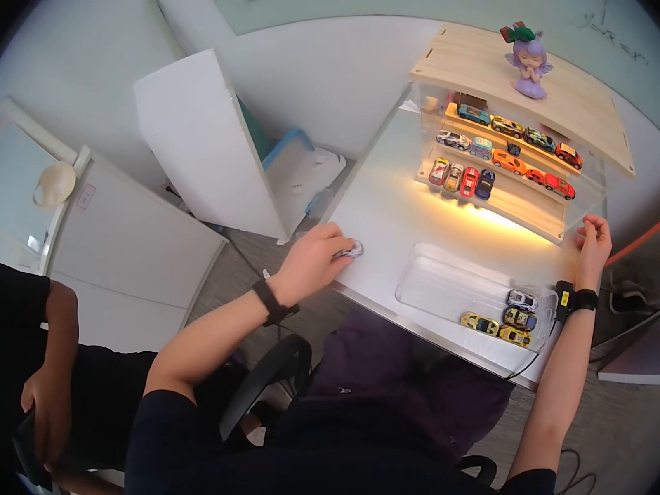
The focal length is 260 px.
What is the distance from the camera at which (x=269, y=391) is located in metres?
1.087

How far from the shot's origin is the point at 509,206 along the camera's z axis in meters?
0.389

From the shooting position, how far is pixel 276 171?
1.378 meters

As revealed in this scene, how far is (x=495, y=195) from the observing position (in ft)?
1.301

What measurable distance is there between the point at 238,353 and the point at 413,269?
101.0 centimetres

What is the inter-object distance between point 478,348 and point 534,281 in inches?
6.59

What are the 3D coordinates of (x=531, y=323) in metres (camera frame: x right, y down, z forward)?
(0.331, 0.124, 0.308)

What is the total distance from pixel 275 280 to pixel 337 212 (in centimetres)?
30.9

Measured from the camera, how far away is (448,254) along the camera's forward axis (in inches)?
16.00

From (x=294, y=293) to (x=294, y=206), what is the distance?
1.057m

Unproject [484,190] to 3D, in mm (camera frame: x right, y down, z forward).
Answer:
(281, -106, 394)

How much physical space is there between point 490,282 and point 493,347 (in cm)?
11.3

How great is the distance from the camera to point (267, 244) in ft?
4.727

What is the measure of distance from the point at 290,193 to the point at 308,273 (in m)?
1.072

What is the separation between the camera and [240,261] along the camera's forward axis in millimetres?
1416

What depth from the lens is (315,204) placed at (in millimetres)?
1400

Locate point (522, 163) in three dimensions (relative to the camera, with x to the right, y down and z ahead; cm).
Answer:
(35.3, -15.8, 35.1)

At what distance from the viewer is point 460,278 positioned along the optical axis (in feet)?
1.271
